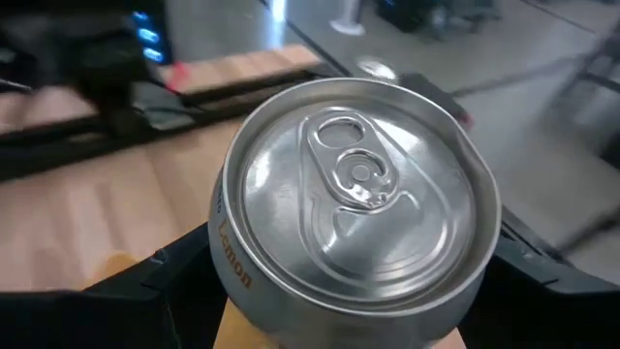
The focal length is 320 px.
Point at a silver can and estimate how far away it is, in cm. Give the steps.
Pixel: (354, 221)
Edge pixels: (211, 213), (499, 213)
Size in pixels = 499 - 211 = 288 px
True size ≈ 6.1 cm
Depth = focal length · true size / size in pixels = 320 · 6.1 / 288 = 6.8 cm
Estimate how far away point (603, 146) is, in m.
2.246
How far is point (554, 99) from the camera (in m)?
2.630
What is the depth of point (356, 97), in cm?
7.5
